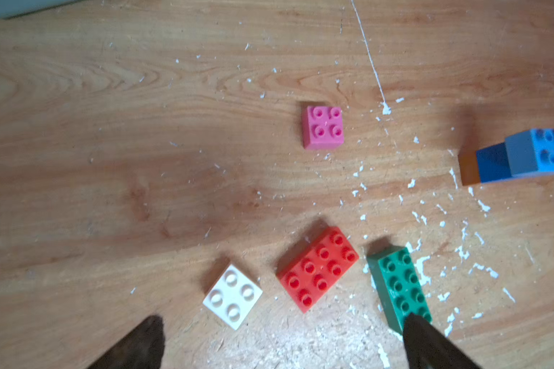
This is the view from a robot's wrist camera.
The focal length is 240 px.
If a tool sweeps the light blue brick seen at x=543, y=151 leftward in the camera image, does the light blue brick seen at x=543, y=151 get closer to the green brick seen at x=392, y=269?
Yes
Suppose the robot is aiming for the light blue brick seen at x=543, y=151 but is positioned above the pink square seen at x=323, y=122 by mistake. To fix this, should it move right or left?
Right
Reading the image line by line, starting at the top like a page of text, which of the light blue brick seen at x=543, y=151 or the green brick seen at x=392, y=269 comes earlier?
The light blue brick
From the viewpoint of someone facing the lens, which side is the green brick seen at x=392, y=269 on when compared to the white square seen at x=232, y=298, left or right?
Left
